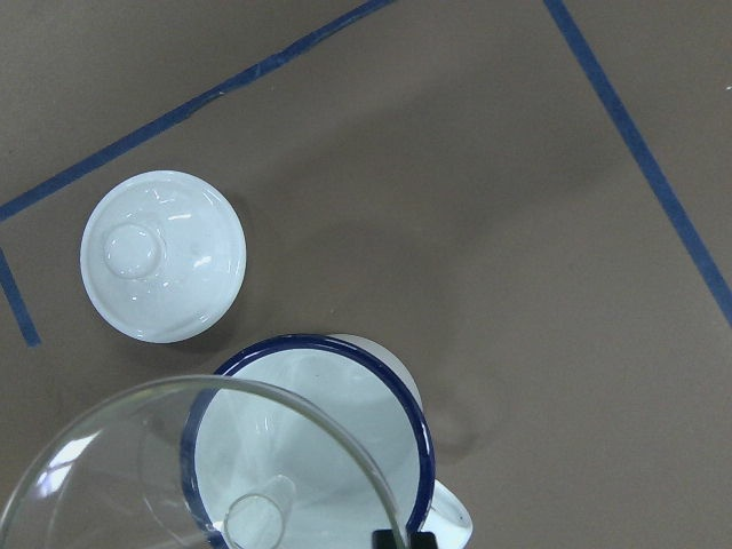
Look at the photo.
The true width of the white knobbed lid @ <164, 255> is 0.097 meters.
